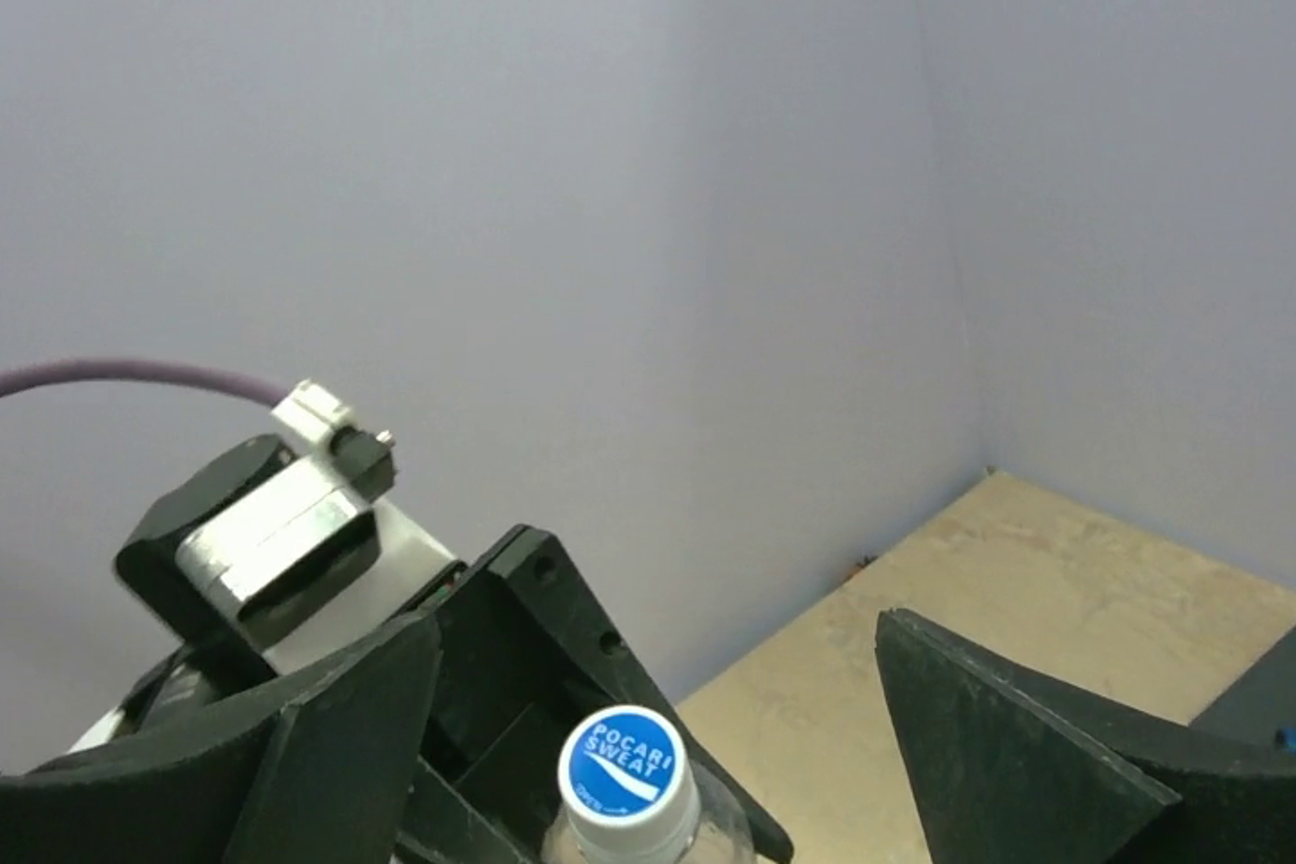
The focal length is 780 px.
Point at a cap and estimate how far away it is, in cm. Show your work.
Location: (625, 773)
Edge pixels: (560, 784), (695, 784)
Span in pixels = 695 - 560 = 135 px
Physical span: about 3.1 cm
Distance = focal length * physical span / span in pixels = 780 * 3.1 / 135 = 17.9 cm
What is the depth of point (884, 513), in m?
0.924
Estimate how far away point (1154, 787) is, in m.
0.065
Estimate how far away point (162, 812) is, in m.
0.064
